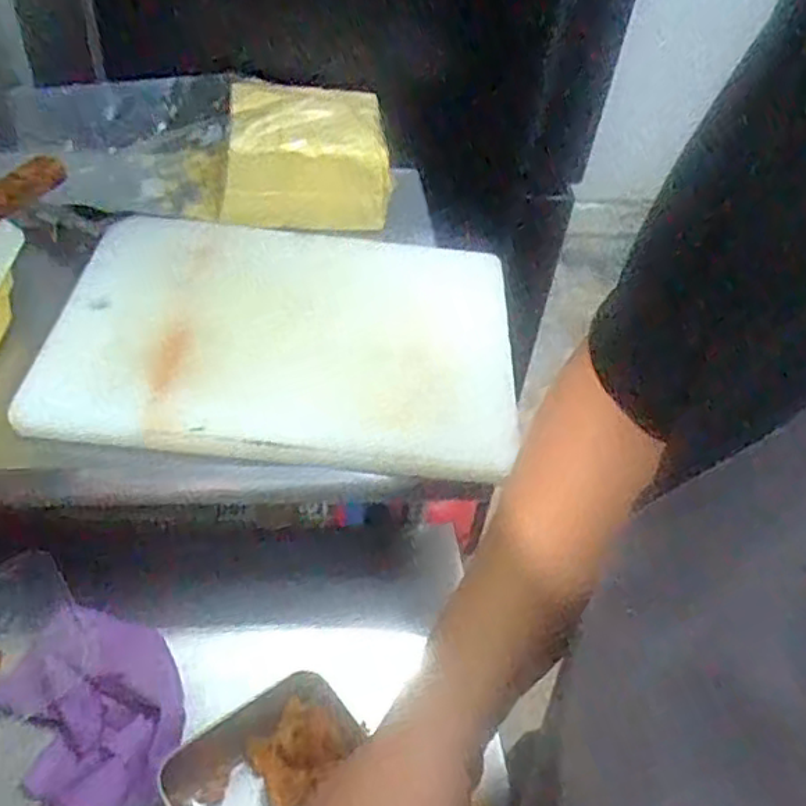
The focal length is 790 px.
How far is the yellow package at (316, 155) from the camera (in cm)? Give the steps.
Endpoints: (225, 169), (391, 169)
True size ≈ 17.7 cm
Apparent size = 391 - 225 = 166 px
Depth = focal length * true size / apparent size = 790 * 17.7 / 166 = 84.2 cm
